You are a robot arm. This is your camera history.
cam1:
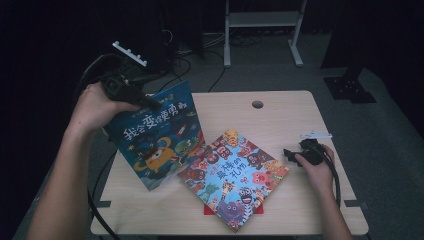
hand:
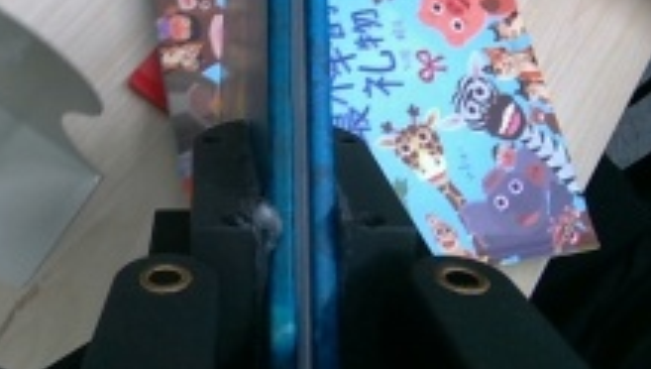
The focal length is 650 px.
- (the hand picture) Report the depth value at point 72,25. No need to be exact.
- About 40cm.
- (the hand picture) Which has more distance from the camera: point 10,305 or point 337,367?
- Point 10,305.
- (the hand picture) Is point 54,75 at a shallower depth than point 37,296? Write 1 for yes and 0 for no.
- 1
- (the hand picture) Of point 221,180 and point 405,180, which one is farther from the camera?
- Point 405,180.
